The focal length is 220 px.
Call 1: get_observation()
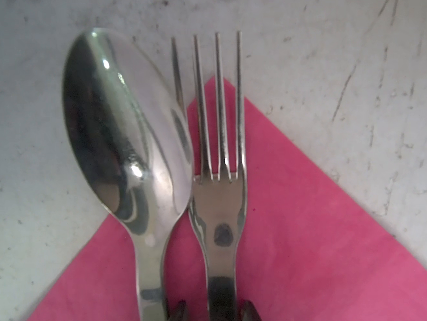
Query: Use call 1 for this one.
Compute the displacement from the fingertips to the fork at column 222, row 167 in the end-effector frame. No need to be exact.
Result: right 0 centimeters / up 6 centimeters / forward 2 centimeters
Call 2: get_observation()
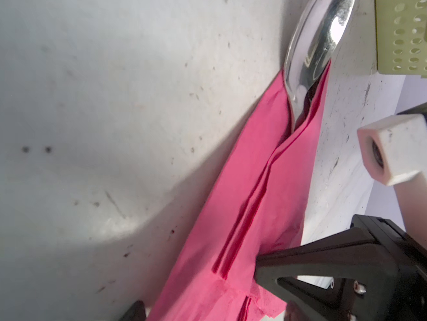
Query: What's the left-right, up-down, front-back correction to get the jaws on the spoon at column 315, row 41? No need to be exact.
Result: right 5 centimeters / up 10 centimeters / forward 8 centimeters
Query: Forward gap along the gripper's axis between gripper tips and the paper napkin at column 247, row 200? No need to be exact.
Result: around 5 centimeters
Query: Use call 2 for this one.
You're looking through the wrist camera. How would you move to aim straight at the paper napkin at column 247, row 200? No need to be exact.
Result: right 2 centimeters / up 3 centimeters
